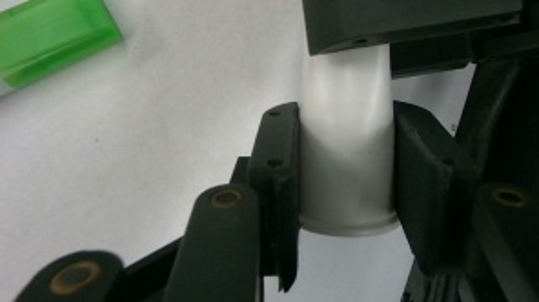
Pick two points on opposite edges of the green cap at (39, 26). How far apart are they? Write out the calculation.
Real size ≈ 2.4 cm
Opposite edges: (28, 2), (59, 70)
Size in the image = √((59 − 28)² + (70 − 2)²) = 75 px
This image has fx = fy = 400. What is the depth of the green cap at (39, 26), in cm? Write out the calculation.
Distance from the camera = focal length × real size ÷ size in the image = 400 × 2.4 ÷ 75 = 12.8 cm
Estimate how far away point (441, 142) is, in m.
0.072
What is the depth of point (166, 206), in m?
0.155
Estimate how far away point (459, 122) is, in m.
0.184
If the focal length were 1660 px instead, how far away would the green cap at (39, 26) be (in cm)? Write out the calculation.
Distance from the camera = focal length × real size ÷ size in the image = 1660 × 2.4 ÷ 75 = 53.1 cm
